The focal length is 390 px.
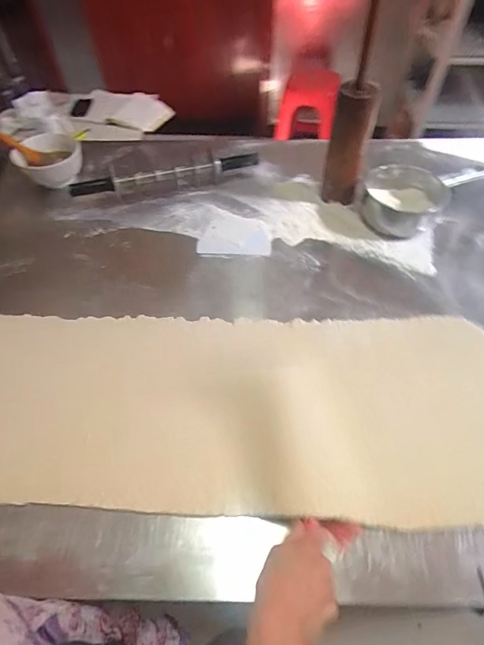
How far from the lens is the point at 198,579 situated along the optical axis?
45.4 cm

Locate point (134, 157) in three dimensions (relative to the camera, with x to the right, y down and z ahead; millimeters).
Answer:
(-302, -466, 1088)

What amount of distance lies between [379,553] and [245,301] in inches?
17.00

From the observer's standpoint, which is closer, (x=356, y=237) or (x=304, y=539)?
(x=304, y=539)

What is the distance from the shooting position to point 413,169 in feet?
2.958

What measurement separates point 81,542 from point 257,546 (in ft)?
0.719

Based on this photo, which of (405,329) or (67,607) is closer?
(67,607)

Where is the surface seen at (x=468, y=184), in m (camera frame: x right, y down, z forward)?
(0.522, -0.318, 0.892)

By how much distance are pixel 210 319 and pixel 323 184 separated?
1.541 ft

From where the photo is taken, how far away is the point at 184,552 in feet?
1.549

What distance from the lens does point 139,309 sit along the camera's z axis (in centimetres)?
71.5

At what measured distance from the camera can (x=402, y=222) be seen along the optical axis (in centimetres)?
83.2

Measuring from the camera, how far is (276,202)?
929 millimetres

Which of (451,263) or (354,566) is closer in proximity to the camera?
(354,566)

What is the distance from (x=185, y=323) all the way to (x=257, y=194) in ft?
1.563

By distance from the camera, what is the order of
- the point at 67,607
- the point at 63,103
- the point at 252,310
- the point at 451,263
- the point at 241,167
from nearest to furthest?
1. the point at 67,607
2. the point at 252,310
3. the point at 451,263
4. the point at 241,167
5. the point at 63,103

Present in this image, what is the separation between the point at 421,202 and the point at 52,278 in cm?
84.5

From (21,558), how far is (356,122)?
2.997 ft

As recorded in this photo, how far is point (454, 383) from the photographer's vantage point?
23.68 inches

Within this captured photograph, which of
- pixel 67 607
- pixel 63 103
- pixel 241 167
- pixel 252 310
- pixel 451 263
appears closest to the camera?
pixel 67 607

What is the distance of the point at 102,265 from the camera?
0.792 meters

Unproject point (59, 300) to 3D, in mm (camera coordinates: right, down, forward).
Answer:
(-355, -43, 753)

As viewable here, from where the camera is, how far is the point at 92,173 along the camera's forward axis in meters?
1.035
